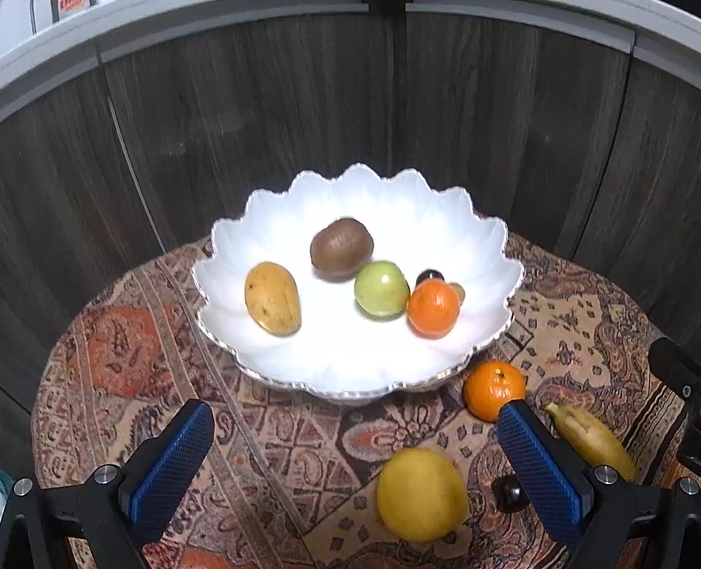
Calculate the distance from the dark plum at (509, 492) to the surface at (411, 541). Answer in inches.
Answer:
2.8 inches.
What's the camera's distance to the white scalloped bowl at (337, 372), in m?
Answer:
0.272 metres.
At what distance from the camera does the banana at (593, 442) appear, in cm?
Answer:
19.0 centimetres.
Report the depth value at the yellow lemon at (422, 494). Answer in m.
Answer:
0.162 metres.
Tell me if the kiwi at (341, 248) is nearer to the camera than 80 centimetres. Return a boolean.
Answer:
True
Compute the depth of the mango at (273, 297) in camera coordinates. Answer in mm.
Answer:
289 millimetres.
